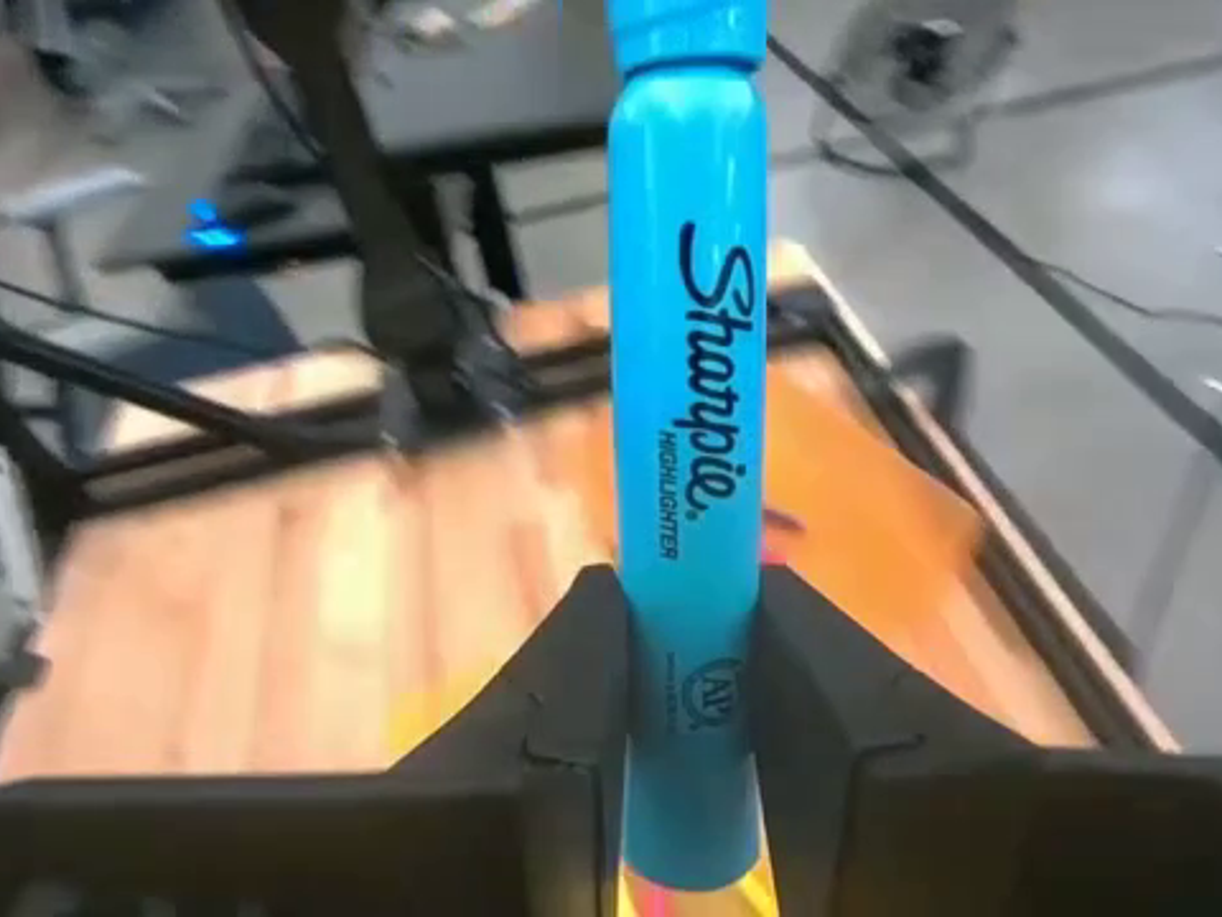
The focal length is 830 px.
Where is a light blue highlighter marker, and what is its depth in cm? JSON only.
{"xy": [691, 118], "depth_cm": 8.1}
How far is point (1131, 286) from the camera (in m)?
2.17
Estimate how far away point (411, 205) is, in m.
0.98
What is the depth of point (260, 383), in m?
0.88
